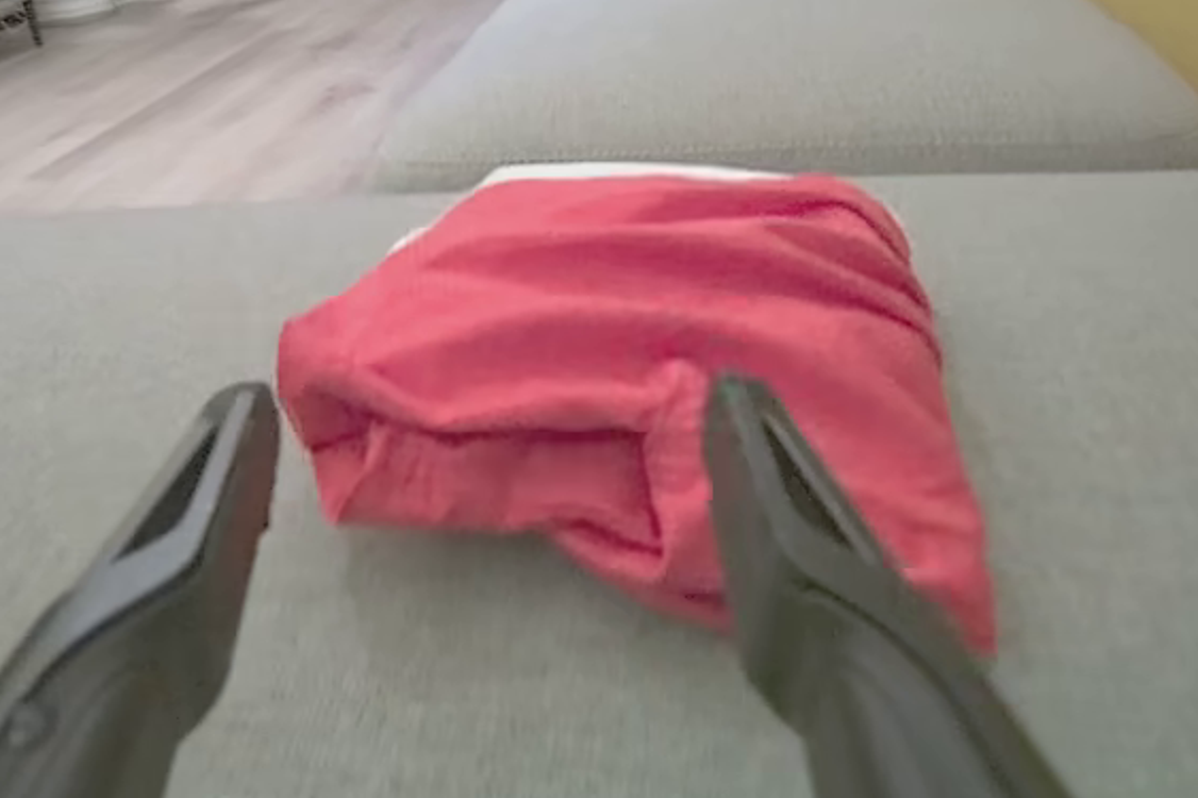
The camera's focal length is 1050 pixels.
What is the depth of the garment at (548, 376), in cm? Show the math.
True size ≈ 16.0 cm
Edge pixels: (279, 349), (948, 418)
Apparent size = √((948 - 279)² + (418 - 349)²) = 673 px
Depth = focal length × true size / apparent size = 1050 × 16.0 / 673 = 25.0 cm
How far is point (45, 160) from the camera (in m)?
2.039
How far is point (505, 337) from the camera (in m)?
0.253
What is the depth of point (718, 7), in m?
0.829
